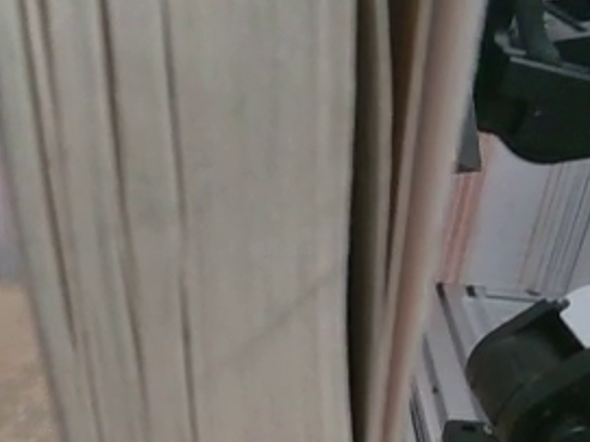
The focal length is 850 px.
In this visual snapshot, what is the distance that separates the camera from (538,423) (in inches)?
18.23

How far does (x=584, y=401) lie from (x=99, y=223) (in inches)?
17.80

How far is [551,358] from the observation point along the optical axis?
0.471 m

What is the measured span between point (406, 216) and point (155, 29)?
0.74 inches

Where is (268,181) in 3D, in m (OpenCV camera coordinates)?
(-0.002, -0.002, 0.050)

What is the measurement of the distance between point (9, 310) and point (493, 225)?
0.439m

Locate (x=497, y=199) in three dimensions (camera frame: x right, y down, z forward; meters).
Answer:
(0.183, -0.019, 0.787)

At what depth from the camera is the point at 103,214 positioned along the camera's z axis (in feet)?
0.158

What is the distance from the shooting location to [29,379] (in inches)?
24.23

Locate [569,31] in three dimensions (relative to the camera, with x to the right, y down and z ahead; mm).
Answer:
(113, -78, 364)

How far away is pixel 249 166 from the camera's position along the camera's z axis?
0.049m

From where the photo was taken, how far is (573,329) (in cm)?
47.9

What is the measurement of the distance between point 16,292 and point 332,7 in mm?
715

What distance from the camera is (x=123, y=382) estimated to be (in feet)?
0.167

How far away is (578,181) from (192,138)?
77.6 cm

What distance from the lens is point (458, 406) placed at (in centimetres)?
65.7

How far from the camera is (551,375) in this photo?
457mm
